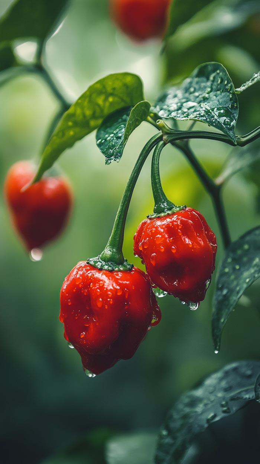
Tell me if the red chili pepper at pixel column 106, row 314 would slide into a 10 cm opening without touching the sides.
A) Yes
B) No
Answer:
A
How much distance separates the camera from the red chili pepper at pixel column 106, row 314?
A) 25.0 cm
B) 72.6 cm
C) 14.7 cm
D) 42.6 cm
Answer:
A
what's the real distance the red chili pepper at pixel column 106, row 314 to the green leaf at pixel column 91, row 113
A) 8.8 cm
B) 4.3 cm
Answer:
A
